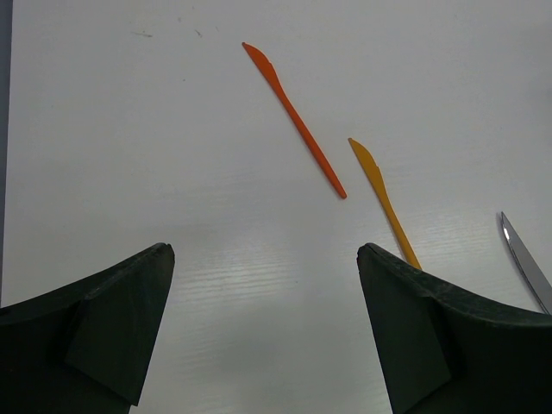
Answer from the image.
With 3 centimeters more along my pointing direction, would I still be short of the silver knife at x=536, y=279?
yes
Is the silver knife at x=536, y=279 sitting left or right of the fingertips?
Right, no doubt.
